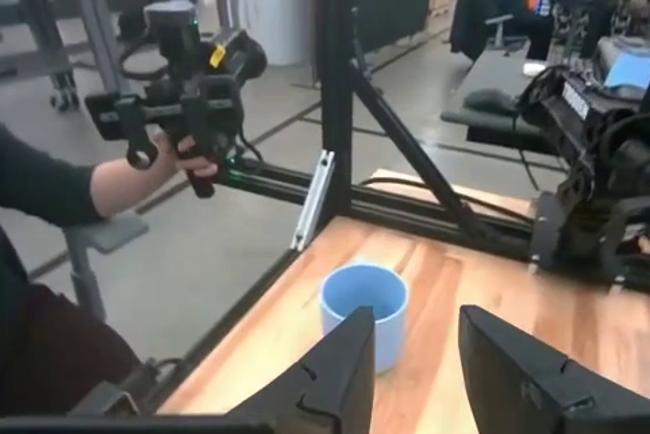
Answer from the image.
Along the tool axis, the light blue mug sits beyond the tool tip by 32.4 cm.
The side-to-side move that centers the gripper on the light blue mug is 2.4 cm to the left.
